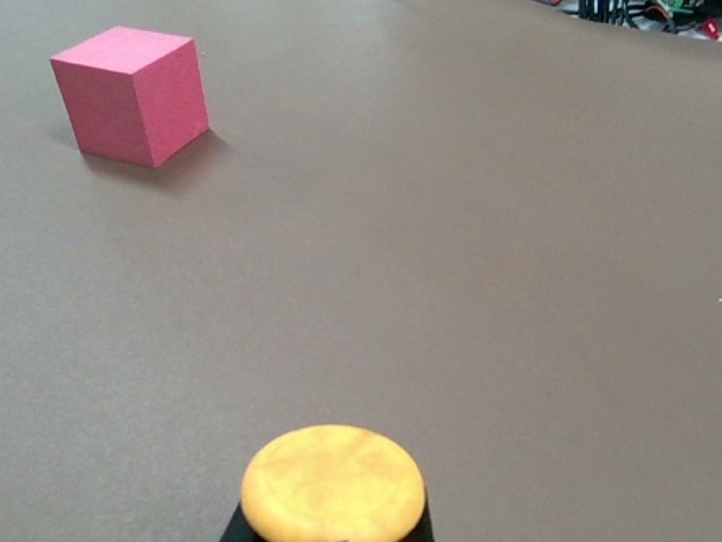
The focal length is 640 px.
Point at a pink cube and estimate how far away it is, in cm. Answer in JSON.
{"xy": [131, 82], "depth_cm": 34.5}
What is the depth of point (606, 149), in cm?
40.0
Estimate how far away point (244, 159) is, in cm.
39.0
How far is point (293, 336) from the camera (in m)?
0.278
